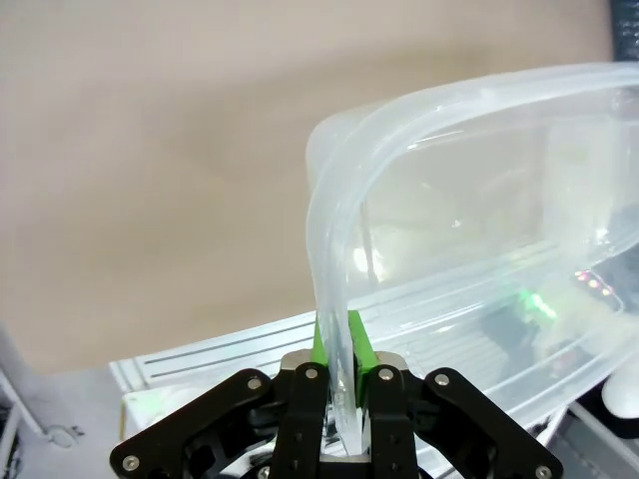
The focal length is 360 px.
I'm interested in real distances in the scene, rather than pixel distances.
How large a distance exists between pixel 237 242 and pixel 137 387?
15.01 inches

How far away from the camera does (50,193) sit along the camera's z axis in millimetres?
260

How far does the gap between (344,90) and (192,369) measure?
1.555 ft

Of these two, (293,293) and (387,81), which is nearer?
(387,81)

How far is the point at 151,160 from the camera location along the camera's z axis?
28.3cm

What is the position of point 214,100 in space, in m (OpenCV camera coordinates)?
(-0.090, -0.123, 0.282)

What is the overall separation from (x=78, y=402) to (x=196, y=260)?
1522mm

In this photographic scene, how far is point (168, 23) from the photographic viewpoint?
0.799 ft

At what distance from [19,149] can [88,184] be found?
0.263 feet

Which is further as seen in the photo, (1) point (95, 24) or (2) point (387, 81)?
(2) point (387, 81)

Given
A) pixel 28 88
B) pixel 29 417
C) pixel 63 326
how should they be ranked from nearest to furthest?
pixel 28 88 < pixel 63 326 < pixel 29 417

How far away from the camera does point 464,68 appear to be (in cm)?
34.2

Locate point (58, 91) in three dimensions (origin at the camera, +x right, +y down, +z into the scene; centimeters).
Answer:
(-22.3, -13.1, 23.1)

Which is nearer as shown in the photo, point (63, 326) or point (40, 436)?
point (63, 326)

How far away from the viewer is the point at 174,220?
0.310 meters

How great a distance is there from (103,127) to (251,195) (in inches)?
5.84

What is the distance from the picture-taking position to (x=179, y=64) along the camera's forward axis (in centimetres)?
26.1

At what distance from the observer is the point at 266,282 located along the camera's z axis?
1.193 ft

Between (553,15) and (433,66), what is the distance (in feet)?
0.791

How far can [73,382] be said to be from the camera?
1.235 meters

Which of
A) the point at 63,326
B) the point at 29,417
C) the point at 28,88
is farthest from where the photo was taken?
the point at 29,417

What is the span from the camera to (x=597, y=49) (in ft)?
1.294

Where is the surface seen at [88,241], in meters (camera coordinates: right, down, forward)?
(-0.214, -0.003, 0.288)
